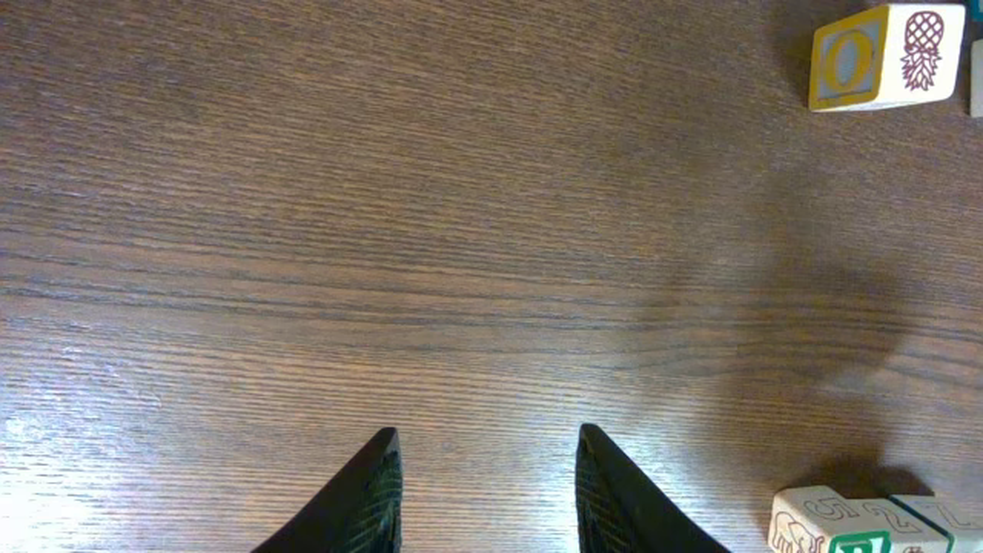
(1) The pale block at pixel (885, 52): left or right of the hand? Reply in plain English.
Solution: Relative to the gripper, the pale block at pixel (885, 52) is on the right.
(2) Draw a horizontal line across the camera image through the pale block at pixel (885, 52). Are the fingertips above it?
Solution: No.
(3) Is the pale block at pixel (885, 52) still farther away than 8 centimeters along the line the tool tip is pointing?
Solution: Yes.
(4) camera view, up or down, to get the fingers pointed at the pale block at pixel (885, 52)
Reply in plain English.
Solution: From the wrist cam's viewpoint, getting the tool on the pale block at pixel (885, 52) means going up.
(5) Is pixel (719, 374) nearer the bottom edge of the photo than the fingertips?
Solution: No.
